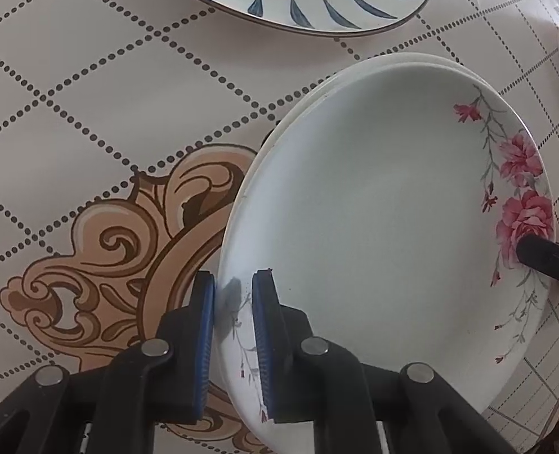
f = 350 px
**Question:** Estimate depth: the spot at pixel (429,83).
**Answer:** 13.7 centimetres

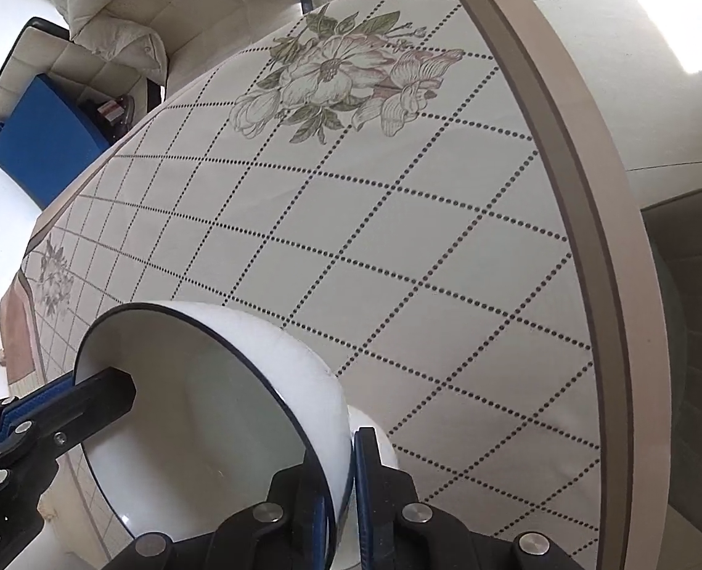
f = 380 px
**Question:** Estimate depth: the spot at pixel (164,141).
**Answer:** 35.3 centimetres

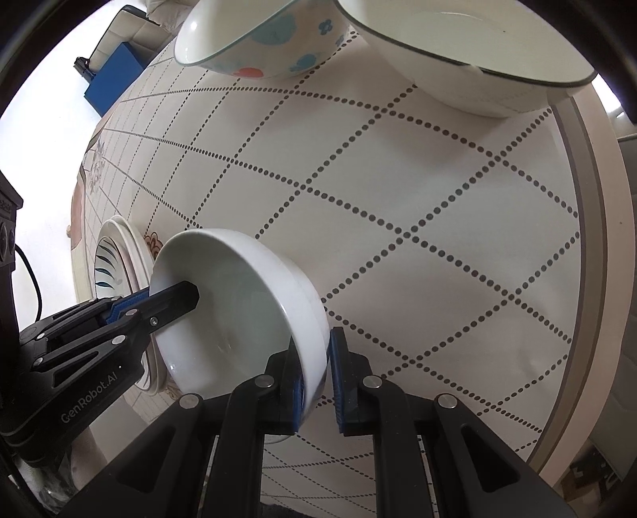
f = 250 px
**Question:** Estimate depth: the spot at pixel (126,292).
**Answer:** 23.2 centimetres

